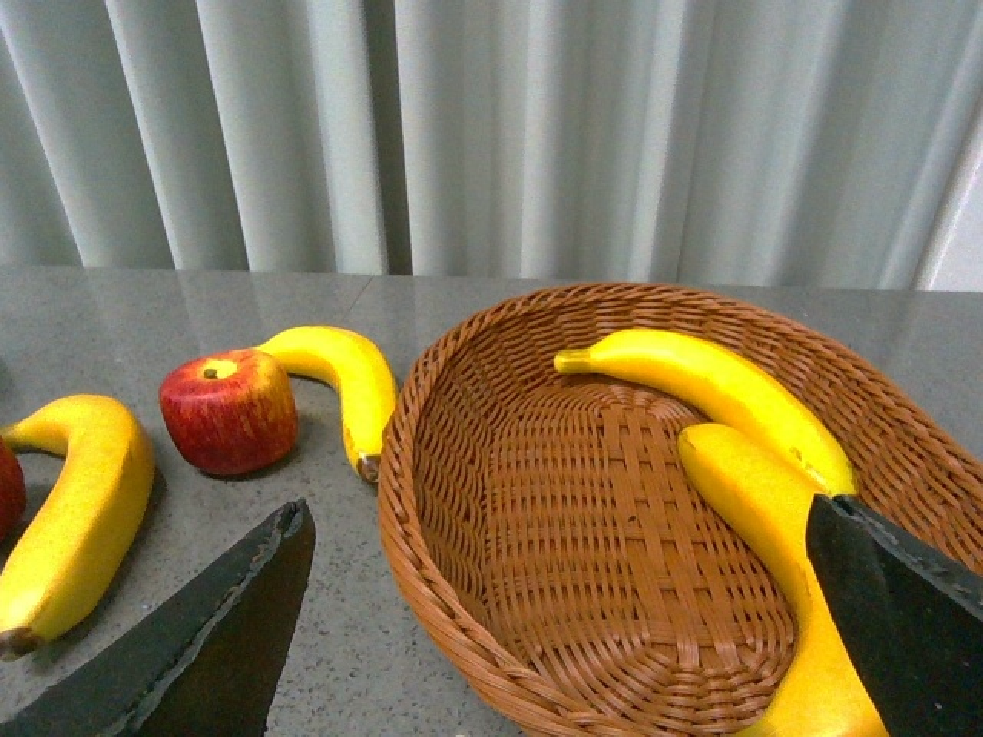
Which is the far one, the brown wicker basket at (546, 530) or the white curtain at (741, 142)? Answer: The white curtain.
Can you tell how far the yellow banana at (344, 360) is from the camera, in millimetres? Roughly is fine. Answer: 401 mm.
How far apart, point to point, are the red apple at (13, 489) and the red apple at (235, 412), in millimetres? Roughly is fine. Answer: That's roughly 114 mm.
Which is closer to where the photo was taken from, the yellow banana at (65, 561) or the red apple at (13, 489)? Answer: The yellow banana is closest.
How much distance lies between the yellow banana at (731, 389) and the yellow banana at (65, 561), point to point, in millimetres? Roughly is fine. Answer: About 343 mm, straight-line.
